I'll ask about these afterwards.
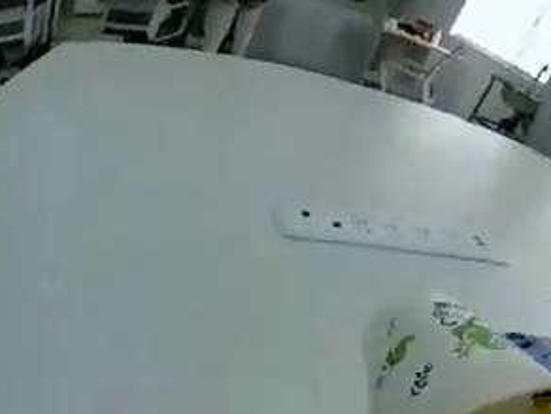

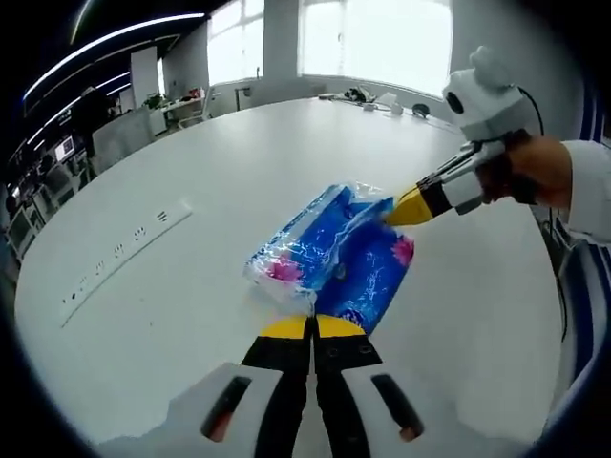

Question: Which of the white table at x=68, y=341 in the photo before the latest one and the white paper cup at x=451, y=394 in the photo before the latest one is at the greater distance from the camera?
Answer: white table

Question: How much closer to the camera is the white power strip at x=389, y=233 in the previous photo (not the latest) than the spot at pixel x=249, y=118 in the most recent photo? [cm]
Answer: 22.5

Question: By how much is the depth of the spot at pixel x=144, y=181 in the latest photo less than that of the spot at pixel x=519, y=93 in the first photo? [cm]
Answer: 223.1

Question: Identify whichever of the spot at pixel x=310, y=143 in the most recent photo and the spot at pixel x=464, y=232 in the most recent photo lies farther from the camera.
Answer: spot at pixel x=310, y=143 in the most recent photo

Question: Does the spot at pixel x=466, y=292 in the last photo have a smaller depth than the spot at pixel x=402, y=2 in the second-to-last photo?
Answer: yes

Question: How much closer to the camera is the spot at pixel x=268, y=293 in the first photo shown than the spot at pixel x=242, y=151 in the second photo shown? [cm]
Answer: 8.6

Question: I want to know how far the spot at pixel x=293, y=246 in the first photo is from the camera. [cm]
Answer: 35.6

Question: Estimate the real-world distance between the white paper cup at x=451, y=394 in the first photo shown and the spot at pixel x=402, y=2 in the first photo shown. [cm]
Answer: 620.3

